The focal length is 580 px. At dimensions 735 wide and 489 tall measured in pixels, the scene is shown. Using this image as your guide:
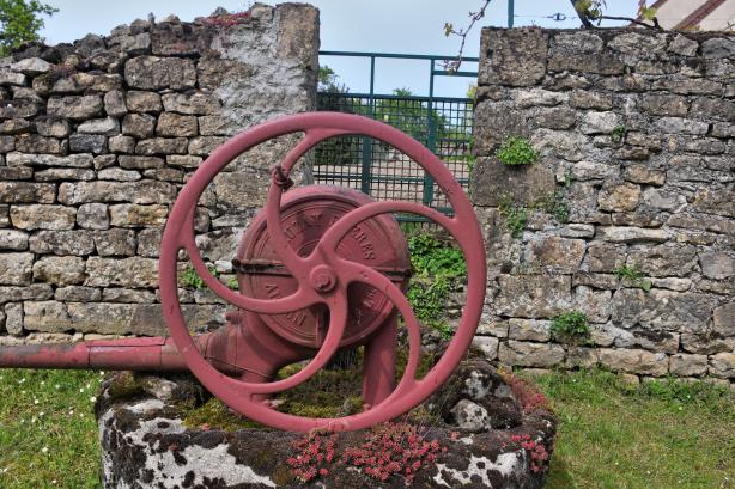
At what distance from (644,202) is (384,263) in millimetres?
2726

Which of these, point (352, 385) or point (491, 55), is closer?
point (352, 385)

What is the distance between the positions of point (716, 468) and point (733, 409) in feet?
3.05

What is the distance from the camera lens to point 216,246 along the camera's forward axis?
164 inches

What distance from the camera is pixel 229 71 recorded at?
4.05 meters

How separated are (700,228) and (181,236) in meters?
3.64

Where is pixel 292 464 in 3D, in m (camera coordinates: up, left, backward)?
(-0.69, 0.23, -1.80)

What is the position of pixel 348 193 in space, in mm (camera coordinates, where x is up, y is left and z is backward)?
(193, 70, -2164)

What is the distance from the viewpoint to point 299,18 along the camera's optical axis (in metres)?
4.02

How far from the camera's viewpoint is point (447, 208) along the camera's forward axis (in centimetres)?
488

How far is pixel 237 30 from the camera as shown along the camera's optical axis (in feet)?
13.2

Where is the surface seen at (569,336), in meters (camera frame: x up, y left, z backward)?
(-0.66, -1.45, -4.18)

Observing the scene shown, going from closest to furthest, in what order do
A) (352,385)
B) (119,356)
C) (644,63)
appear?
1. (119,356)
2. (352,385)
3. (644,63)

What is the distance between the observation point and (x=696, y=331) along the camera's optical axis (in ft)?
13.5

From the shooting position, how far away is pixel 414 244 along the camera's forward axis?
4470 millimetres

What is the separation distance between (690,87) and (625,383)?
2.09m

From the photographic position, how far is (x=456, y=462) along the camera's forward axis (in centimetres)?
183

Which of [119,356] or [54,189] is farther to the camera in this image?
[54,189]

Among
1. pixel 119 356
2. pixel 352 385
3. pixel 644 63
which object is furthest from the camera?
pixel 644 63

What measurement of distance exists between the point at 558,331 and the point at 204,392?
2715 mm

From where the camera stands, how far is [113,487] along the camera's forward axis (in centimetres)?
200

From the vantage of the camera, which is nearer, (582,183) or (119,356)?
(119,356)

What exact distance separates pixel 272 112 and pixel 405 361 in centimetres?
222
